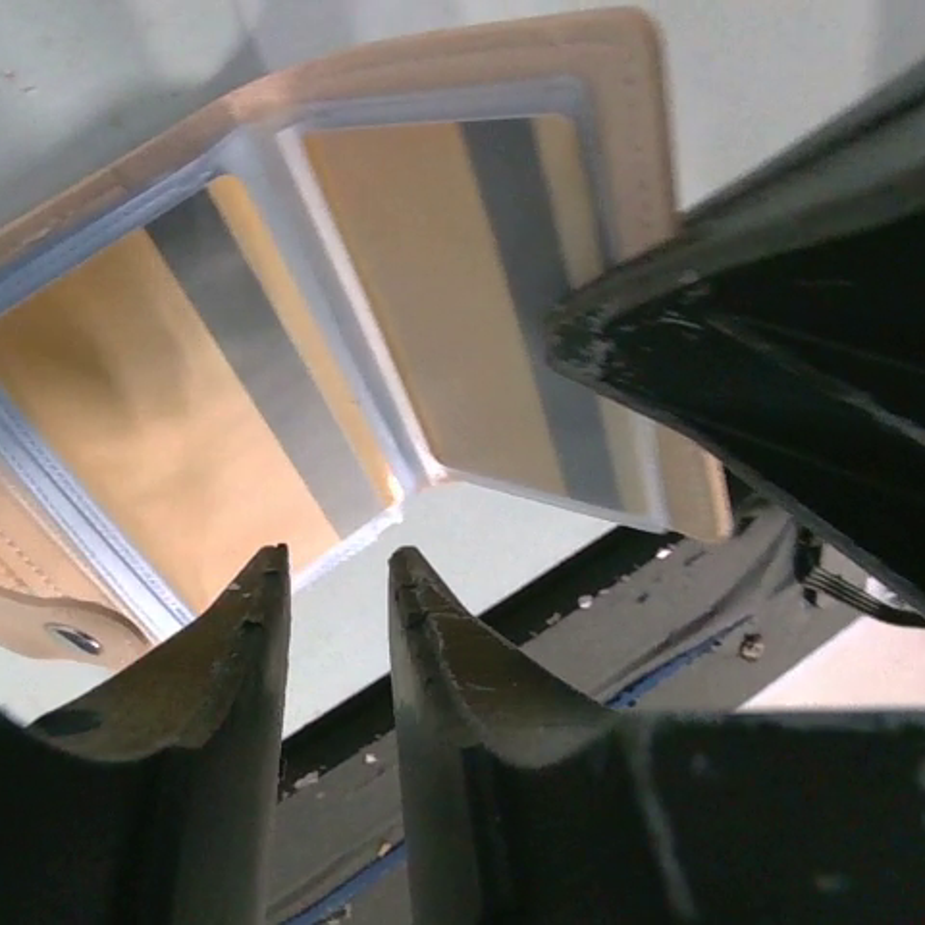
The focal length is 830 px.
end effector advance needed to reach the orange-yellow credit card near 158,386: 1.2 inches
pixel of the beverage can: not in the image
